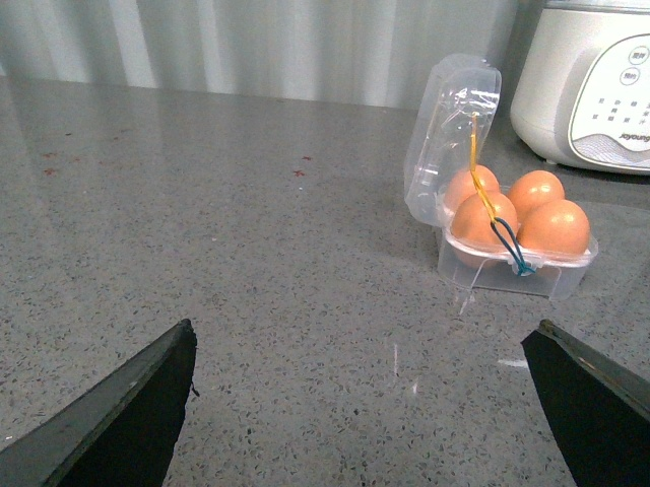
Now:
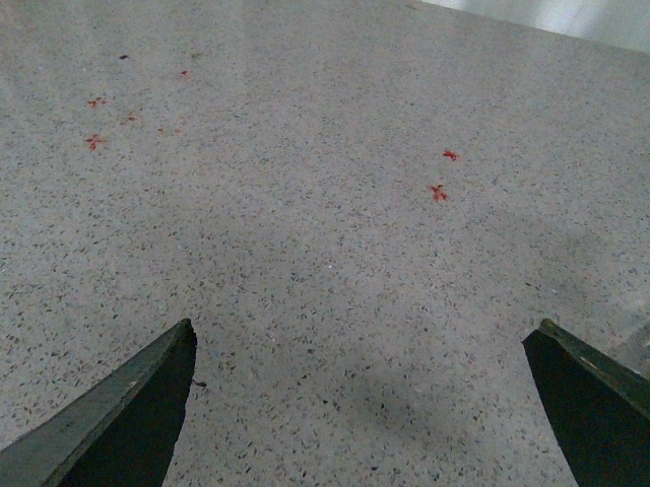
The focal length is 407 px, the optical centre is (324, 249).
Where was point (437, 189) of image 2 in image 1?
[298, 173]
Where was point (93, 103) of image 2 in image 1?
[47, 155]
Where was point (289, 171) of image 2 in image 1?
[196, 173]
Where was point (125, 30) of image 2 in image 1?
[67, 122]
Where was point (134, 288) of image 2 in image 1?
[89, 227]
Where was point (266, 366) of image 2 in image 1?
[184, 247]
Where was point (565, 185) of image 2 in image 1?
[383, 165]
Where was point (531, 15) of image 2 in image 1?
[362, 97]
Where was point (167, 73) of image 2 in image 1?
[102, 139]
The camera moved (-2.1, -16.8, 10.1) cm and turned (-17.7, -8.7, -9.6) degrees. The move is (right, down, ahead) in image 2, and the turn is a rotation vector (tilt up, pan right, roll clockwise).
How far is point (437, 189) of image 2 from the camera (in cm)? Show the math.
Match in image 1: (298, 173)
Lens distortion: small
Without the rotation = (298, 173) rotated by (17.7, 8.7, 9.6) degrees = (387, 31)
Parallax in y = 31 − 189 = -158 px
Pixels from centre = 31 − 249 = -218 px
Depth = (focal length × move down − pixels from centre × move ahead) / parallax = (407 × (-16.8) − (-218) × 10.1) / (-158) = (-6837.6 − (-2201.8)) / (-158) = -4635.8 / (-158) = 29.3 cm
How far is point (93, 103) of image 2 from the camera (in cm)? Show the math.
Match in image 1: (47, 155)
Lens distortion: small
Without the rotation = (47, 155) rotated by (17.7, 8.7, 9.6) degrees = (129, -21)
Parallax in y = -21 − 103 = -124 px
Pixels from centre = -21 − 249 = -270 px
Depth = (focal length × move down − pixels from centre × move ahead) / parallax = (407 × (-16.8) − (-270) × 10.1) / (-124) = (-6837.6 − (-2727)) / (-124) = -4110.6 / (-124) = 33.2 cm
